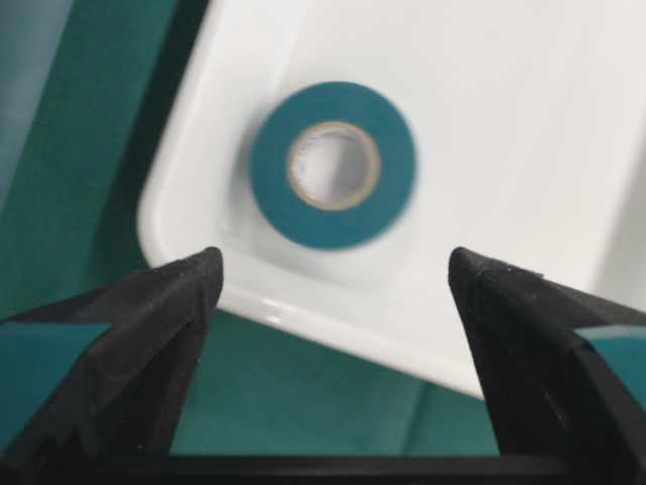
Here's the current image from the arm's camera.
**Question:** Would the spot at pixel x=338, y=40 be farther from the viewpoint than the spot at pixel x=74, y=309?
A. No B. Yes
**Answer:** B.

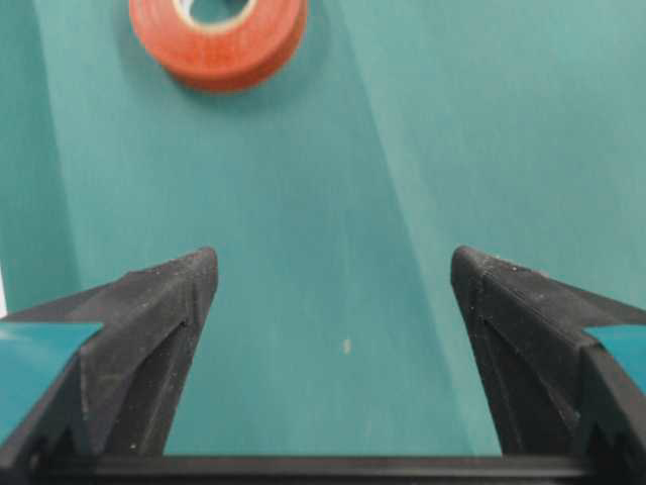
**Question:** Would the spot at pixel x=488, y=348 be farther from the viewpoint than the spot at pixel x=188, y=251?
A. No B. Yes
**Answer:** A.

